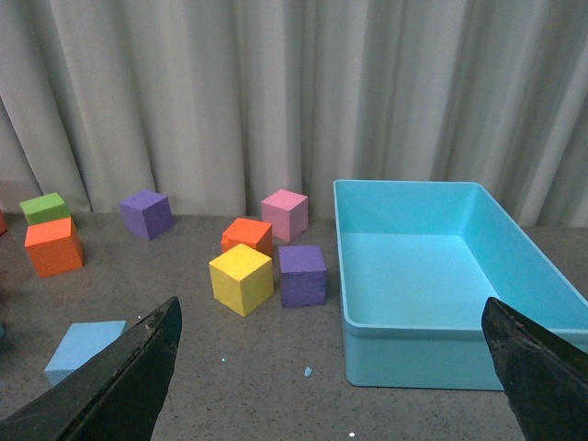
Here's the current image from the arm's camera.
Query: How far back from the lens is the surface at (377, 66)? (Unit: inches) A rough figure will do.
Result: Somewhere near 24 inches.
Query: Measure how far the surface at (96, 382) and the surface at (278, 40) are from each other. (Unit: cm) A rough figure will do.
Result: approx 57 centimetres
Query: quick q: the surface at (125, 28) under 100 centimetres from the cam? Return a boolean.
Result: true
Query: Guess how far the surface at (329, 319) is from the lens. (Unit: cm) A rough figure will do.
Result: It's roughly 47 centimetres from the lens.
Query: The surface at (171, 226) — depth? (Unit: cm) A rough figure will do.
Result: It's roughly 67 centimetres from the lens.
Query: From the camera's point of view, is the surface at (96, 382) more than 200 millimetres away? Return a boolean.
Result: false
